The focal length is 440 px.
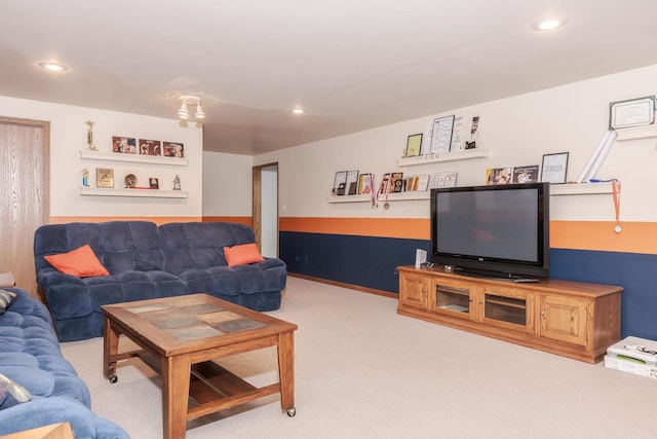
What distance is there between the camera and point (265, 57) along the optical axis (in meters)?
3.21

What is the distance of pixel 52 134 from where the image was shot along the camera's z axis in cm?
473

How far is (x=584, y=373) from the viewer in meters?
2.95

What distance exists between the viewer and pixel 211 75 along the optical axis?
3.63 m

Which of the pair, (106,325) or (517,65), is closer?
(106,325)

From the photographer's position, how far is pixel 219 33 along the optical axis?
279 centimetres

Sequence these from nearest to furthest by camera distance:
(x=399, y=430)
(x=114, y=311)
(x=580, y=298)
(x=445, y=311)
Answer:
(x=399, y=430) → (x=114, y=311) → (x=580, y=298) → (x=445, y=311)

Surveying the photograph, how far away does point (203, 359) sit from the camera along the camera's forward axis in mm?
2000

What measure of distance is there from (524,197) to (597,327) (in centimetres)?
115

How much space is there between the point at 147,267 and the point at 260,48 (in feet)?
8.52

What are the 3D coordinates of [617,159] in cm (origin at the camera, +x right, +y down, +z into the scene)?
(232, -48, 350)

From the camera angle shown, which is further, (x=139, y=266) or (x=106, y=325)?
(x=139, y=266)

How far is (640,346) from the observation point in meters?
3.09

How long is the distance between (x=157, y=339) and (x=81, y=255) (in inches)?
97.6

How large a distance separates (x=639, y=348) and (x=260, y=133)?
4.87m

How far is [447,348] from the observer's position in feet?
11.4

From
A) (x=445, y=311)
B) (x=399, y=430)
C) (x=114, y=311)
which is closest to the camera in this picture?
(x=399, y=430)

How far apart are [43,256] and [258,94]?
2.47 m

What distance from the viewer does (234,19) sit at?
2.59 meters

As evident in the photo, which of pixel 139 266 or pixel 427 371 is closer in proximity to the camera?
pixel 427 371

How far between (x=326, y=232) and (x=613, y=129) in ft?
13.1

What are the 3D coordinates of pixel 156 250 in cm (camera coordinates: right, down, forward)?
(-182, 33, 463)

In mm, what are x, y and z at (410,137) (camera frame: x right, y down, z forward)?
(983, -989, 5258)
